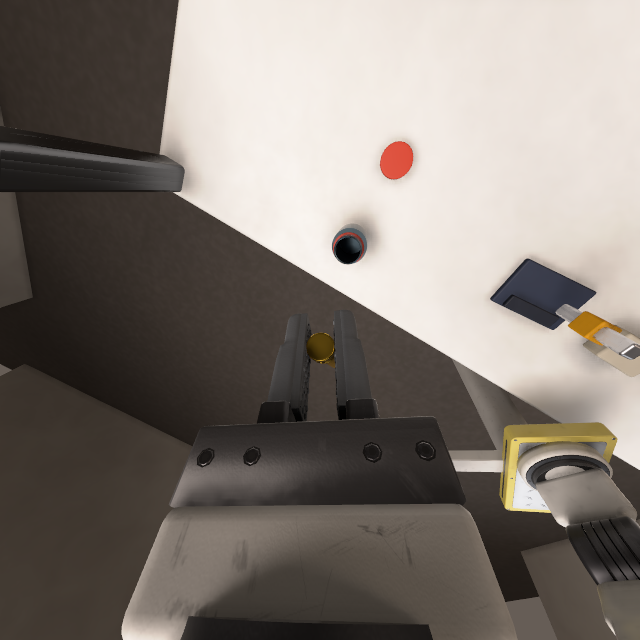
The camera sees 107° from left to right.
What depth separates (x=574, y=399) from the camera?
0.53 m

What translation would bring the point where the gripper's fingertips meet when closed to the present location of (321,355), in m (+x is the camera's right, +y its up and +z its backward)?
(-0.001, -0.014, 0.023)

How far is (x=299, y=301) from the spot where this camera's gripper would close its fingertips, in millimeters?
1430

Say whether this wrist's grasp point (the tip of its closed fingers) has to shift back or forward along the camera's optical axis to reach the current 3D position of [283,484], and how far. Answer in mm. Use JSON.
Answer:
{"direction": "back", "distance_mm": 74}

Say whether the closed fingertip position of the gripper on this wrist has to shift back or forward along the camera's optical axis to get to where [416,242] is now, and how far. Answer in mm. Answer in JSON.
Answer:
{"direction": "forward", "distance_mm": 310}

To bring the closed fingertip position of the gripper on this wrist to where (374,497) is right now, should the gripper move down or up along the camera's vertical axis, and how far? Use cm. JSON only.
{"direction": "down", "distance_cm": 3.8}

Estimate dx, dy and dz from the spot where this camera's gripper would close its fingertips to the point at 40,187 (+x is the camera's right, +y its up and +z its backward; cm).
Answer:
(-32.1, 15.3, -13.9)

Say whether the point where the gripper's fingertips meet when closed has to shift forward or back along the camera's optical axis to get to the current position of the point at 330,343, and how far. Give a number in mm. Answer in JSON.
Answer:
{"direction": "back", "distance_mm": 22}

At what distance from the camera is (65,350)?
7.398 feet

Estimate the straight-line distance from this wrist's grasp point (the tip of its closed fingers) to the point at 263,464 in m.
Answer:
0.08

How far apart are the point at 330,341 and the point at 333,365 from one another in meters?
0.04

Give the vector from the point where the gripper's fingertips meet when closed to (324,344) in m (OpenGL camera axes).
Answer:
(0.001, -0.010, 0.022)

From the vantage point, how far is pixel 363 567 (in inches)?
1.73

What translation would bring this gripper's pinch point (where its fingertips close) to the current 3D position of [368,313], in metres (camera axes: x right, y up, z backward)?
(0.307, 0.043, -1.369)

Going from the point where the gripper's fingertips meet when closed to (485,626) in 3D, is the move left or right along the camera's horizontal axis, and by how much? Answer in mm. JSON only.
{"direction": "right", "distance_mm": 25}

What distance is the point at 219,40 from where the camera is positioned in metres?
0.36

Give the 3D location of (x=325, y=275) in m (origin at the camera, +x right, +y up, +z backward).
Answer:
(0.012, 0.095, -0.502)

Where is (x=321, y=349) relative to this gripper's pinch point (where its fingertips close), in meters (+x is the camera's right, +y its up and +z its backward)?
(-0.001, -0.012, 0.022)

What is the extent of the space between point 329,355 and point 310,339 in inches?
0.47

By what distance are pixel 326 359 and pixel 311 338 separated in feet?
0.04
